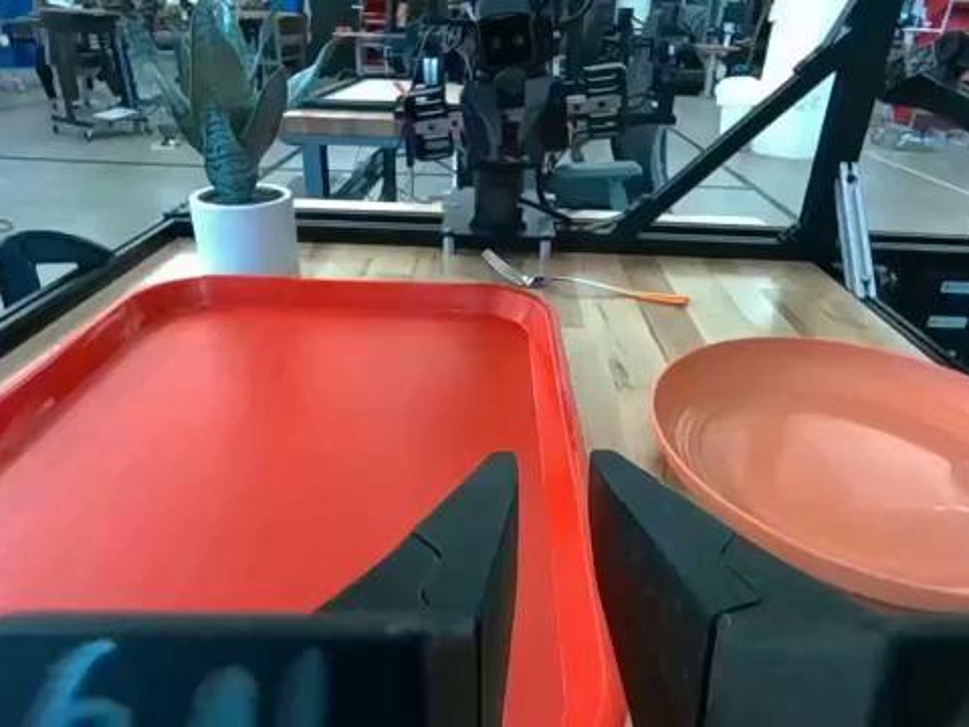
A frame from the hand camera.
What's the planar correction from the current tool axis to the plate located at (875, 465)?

right 218 millimetres / down 136 millimetres

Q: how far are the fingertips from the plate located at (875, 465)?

365 millimetres

